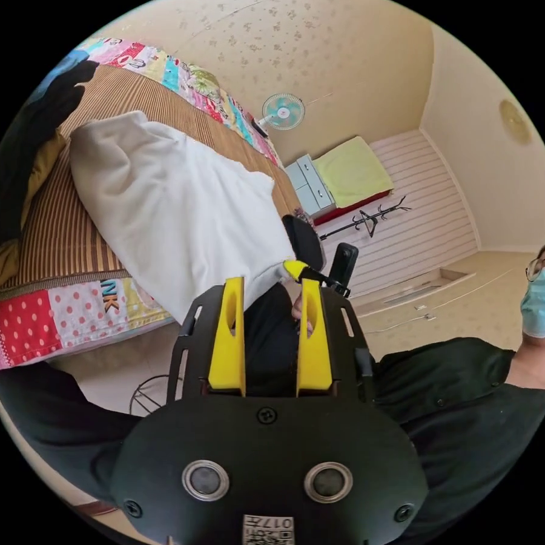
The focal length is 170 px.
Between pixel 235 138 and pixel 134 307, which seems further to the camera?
pixel 235 138

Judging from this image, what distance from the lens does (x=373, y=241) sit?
3315 mm

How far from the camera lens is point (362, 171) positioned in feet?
9.11

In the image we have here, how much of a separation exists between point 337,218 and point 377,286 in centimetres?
180.5

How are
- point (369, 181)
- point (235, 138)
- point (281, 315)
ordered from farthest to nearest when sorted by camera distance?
point (369, 181), point (235, 138), point (281, 315)

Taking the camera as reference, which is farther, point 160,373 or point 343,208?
point 343,208

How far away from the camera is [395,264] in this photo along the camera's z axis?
319.0cm

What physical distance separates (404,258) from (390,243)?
0.47 meters

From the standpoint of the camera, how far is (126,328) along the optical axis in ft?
0.97

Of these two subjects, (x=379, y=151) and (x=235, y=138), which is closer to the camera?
(x=235, y=138)

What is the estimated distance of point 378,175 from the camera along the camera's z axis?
2.65m

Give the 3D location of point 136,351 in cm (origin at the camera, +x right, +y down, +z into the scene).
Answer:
(-95.6, 53.1, 87.8)

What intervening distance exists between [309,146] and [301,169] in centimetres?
52.7

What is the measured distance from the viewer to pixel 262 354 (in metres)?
0.67

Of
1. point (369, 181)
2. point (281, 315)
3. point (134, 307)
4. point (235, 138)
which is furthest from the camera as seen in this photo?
point (369, 181)

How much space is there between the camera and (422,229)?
274.2cm

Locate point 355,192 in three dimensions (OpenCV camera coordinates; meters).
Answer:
(1.609, -1.586, 2.926)

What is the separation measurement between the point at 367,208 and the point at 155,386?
4.32 meters

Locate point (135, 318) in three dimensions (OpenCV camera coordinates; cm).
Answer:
(-32.3, 10.1, 31.3)

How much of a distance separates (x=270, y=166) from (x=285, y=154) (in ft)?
6.51

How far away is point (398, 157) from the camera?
105.70 inches

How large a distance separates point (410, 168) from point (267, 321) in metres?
4.40

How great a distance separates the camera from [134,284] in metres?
0.31
